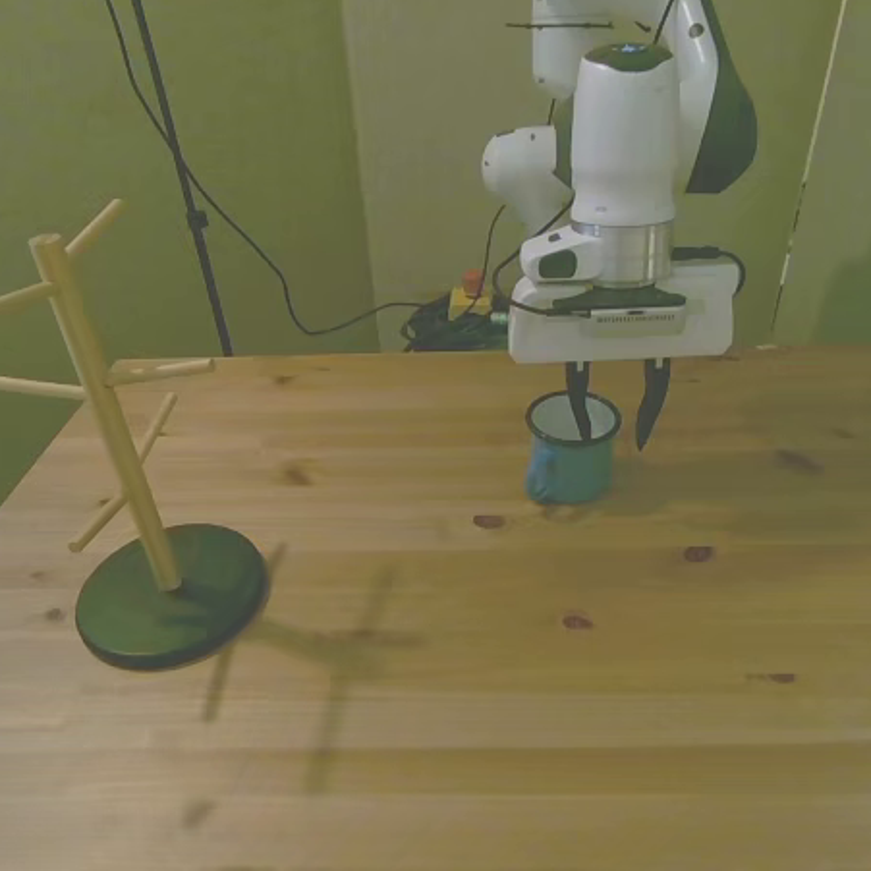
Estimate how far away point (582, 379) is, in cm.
69.4
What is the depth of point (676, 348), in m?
0.672
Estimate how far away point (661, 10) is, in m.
0.725
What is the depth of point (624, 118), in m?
0.568
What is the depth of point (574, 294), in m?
0.641
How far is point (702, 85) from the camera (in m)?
0.657
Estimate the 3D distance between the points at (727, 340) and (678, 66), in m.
0.271
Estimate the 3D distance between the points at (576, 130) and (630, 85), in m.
0.054
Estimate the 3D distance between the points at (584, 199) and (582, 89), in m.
0.083
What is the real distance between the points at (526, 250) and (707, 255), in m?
0.155
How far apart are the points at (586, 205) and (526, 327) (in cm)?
11.4
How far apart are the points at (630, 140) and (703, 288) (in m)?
0.149
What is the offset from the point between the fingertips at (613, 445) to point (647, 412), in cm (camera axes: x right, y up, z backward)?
2.7, 3.2, 2.8
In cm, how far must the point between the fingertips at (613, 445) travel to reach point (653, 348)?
11.1
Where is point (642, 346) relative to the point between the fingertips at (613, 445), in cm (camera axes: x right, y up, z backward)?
1.2, 9.0, 6.4
